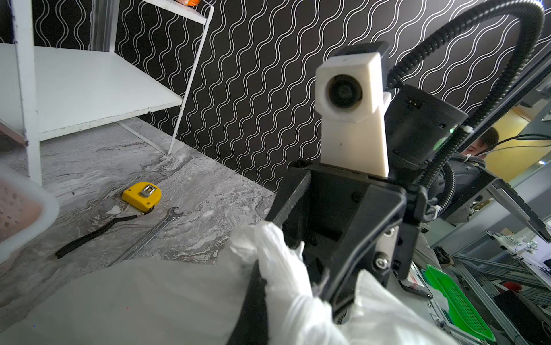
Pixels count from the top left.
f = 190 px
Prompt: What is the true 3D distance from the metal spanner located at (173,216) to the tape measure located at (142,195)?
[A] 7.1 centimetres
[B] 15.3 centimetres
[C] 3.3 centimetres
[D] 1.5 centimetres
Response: A

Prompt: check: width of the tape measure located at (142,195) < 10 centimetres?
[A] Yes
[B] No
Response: A

